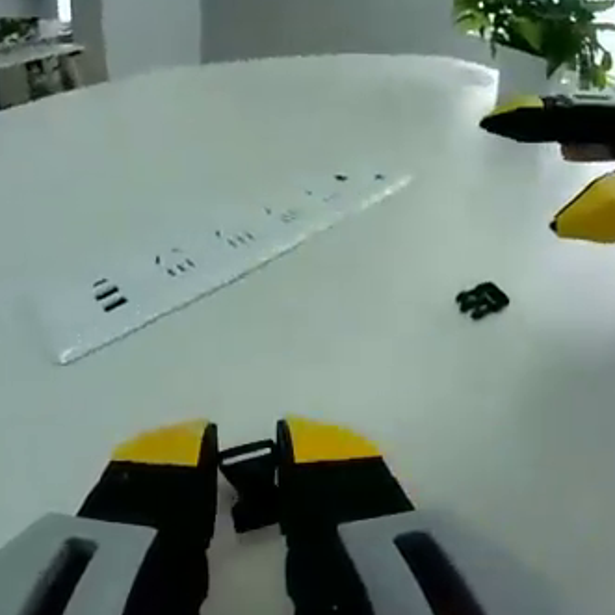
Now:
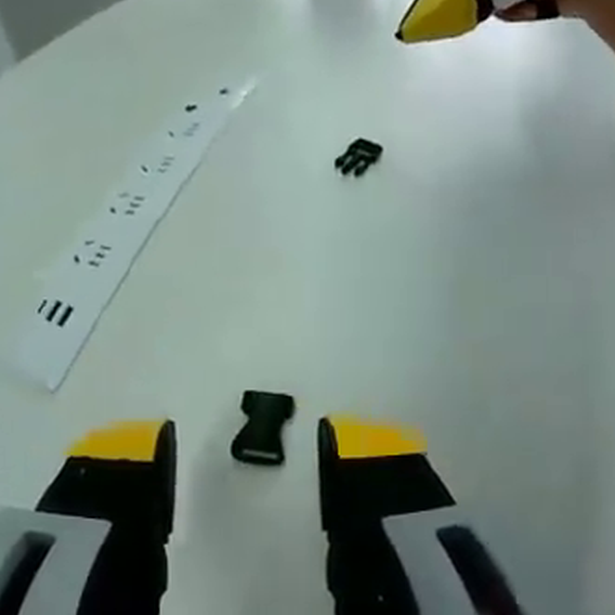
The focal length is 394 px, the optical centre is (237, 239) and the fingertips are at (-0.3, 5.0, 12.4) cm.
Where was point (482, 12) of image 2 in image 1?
out of view
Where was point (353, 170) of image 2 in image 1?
[472, 310]
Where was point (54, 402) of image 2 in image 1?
[60, 374]
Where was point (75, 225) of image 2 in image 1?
[171, 231]
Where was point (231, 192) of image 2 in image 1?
[338, 276]
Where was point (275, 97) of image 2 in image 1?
[425, 208]
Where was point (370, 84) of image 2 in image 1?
[516, 240]
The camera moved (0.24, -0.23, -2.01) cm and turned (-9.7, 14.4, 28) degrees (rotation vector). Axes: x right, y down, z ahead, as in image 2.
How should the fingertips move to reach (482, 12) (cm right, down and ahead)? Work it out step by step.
In image 1: out of view, so can't triangulate
Estimated depth ≈ 14.0 cm
Right of the camera ≈ 11.9 cm
Down from the camera ≈ -11.0 cm
Offset = (right, down, depth) - fingertips = (11.9, -11.0, 14.0) - (-0.3, 5.0, 12.4) = (12.2, -16.0, 1.6) cm
Is that point where the fingertips would close? no
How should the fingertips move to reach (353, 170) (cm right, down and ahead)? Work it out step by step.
In image 1: (472, 310)
Lens distortion: too large to triangulate
Estimated depth ≈ 22.6 cm
Right of the camera ≈ 7.0 cm
Down from the camera ≈ -4.1 cm
Offset = (right, down, depth) - fingertips = (7.0, -4.1, 22.6) - (-0.3, 5.0, 12.4) = (7.3, -9.1, 10.2) cm
Is that point where the fingertips would close? no
